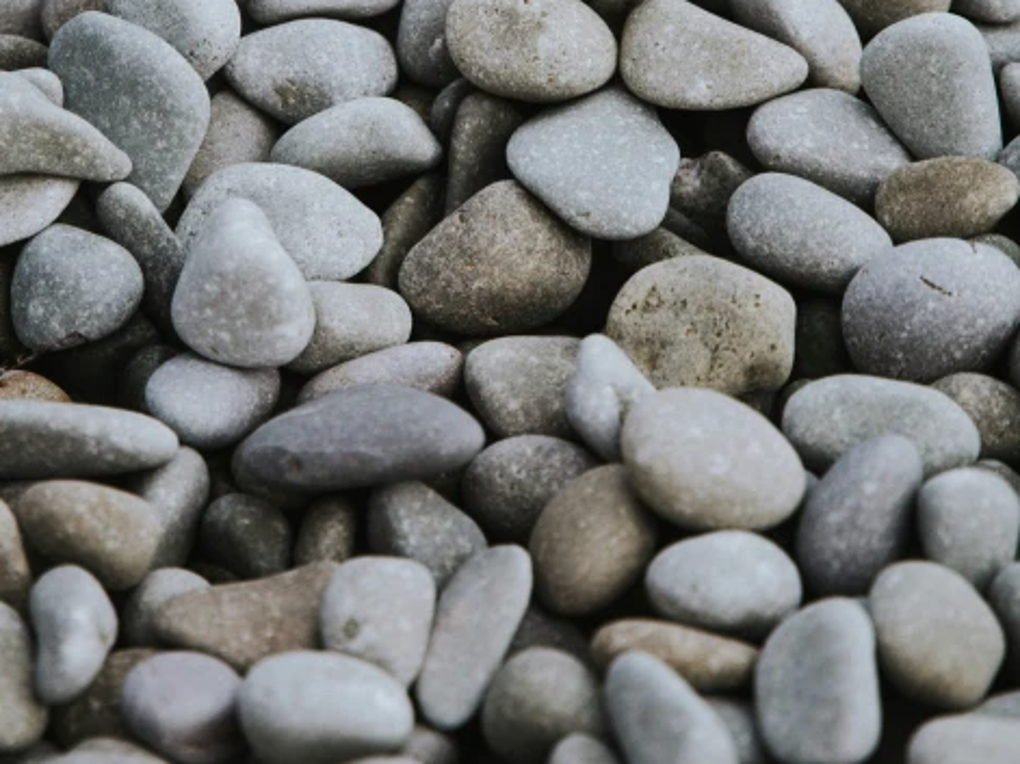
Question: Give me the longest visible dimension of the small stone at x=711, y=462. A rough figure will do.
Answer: Somewhere around 38 mm.

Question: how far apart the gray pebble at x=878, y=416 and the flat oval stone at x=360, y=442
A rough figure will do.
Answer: Close to 108 mm.

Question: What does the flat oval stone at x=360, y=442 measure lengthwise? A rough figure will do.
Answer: Looks like 50 mm.

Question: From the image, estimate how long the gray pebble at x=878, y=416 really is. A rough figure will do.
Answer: close to 40 mm

